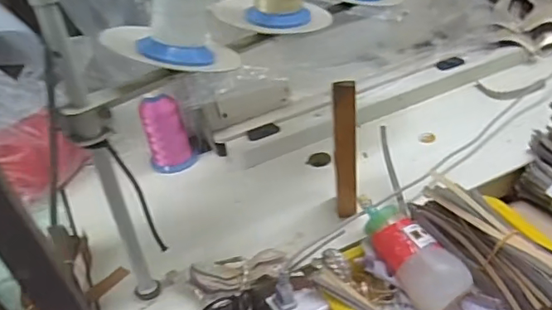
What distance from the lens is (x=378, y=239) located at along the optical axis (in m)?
0.58

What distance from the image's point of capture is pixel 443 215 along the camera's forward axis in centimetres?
58.0

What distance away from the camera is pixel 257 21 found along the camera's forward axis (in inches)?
23.69

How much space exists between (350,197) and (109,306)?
0.981ft

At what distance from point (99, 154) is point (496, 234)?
0.41 m

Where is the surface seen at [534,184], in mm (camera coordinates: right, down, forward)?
(335, 38, 670)

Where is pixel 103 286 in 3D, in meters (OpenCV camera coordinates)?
(-0.195, 0.152, 0.623)

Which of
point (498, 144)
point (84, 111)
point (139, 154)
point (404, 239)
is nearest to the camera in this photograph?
point (84, 111)

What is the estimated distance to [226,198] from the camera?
0.73m

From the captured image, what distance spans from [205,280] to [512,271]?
1.084ft

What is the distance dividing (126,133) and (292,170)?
28.7cm

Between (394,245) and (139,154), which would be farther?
(139,154)

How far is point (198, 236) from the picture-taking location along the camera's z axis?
676mm

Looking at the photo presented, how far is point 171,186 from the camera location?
0.76 meters

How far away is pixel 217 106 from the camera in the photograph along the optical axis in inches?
31.55

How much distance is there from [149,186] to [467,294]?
0.45 metres

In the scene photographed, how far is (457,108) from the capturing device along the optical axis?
84.2cm

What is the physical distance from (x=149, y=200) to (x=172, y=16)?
0.30m

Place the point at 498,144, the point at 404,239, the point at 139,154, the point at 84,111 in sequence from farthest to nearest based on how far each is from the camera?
the point at 139,154
the point at 498,144
the point at 404,239
the point at 84,111

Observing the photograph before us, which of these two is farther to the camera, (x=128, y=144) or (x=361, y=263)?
(x=128, y=144)

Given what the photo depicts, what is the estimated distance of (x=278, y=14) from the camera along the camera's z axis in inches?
23.64

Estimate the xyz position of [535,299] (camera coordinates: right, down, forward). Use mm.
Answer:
(259, 144, 502)
